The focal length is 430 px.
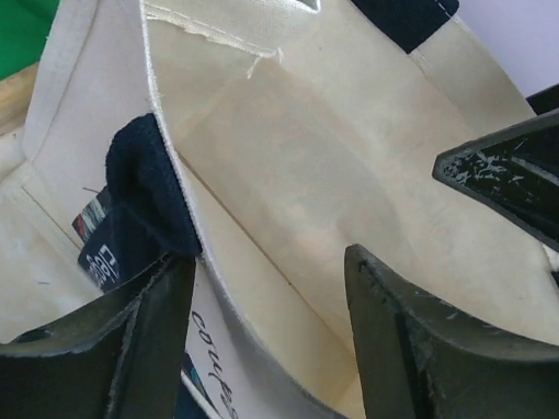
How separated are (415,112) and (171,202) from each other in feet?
0.521

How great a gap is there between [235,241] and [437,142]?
203mm

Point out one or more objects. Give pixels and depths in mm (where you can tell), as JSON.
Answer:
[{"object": "navy handle", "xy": [147, 183], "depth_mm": 121}, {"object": "wall", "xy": [536, 8]}]

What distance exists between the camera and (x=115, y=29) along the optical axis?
126 mm

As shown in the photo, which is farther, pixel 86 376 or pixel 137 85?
pixel 137 85

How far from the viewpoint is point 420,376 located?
7.5 cm

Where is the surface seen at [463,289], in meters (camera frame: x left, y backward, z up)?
(-0.120, -0.284, -0.052)

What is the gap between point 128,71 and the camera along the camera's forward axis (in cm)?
12.8

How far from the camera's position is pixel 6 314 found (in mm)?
287

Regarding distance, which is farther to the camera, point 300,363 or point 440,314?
point 300,363

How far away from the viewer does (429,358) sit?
7.1 centimetres

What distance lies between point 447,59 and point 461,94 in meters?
0.021

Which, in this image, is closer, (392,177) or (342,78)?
(342,78)

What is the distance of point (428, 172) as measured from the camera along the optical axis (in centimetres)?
25.7

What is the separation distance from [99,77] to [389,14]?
0.126 meters

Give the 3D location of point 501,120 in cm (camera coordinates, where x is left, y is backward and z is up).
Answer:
(-10.9, -21.2, 4.4)

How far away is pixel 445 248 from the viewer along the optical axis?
11.08 inches

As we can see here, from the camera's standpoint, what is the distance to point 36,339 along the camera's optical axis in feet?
0.232
